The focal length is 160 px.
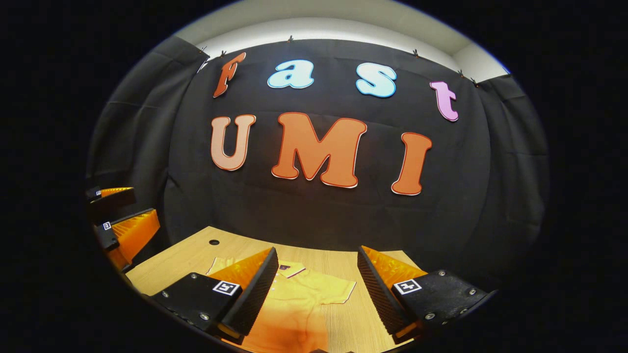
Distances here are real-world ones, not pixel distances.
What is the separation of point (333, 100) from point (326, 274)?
73.5cm

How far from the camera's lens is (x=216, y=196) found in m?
0.666

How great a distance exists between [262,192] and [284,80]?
0.566 m

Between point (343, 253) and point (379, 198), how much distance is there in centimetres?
31.4

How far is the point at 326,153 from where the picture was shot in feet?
1.859

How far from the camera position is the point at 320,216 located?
608 millimetres

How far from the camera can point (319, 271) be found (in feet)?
1.560

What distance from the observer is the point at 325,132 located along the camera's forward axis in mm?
561

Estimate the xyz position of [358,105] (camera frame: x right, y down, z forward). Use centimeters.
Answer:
(17.6, -34.2, 54.2)

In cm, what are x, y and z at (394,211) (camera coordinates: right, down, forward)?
(32.9, 14.1, 58.2)

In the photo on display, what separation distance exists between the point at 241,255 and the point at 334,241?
387 mm

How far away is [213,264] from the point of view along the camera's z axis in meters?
0.384

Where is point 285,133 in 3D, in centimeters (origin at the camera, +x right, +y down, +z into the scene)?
(-11.0, -20.9, 57.2)

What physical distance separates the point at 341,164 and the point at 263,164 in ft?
1.010

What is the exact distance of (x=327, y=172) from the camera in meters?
0.576

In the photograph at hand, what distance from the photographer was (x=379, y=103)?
1.758ft

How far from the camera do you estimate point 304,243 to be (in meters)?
0.635

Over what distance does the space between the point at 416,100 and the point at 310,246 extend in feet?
2.943
